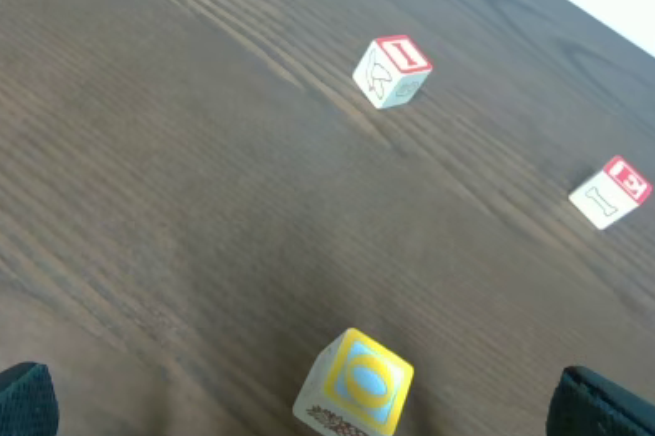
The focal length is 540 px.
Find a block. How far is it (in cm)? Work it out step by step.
Location: (354, 390)
Endpoints: (314, 365), (398, 421)
Size in the image = √((398 − 314)² + (421 − 365)²) = 101 px
Actual size ≈ 3.6 cm
Depth = focal length × actual size ÷ size in the image = 540 × 3.6 ÷ 101 = 19.2 cm
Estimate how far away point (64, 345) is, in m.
0.19
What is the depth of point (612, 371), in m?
0.28
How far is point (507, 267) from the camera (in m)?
0.29
